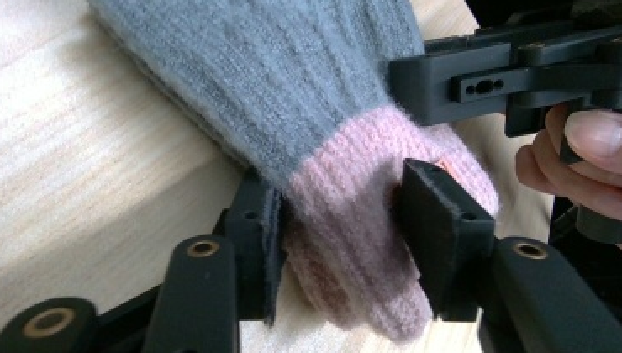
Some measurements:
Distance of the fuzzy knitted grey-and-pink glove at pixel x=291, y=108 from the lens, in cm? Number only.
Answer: 8.7
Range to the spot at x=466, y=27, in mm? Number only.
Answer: 252
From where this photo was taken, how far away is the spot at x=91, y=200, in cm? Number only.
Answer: 8.5
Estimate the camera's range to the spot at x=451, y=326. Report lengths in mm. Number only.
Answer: 154
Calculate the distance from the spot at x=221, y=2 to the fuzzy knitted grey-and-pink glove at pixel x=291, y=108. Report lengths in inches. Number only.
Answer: 1.2
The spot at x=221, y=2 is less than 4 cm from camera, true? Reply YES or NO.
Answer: NO
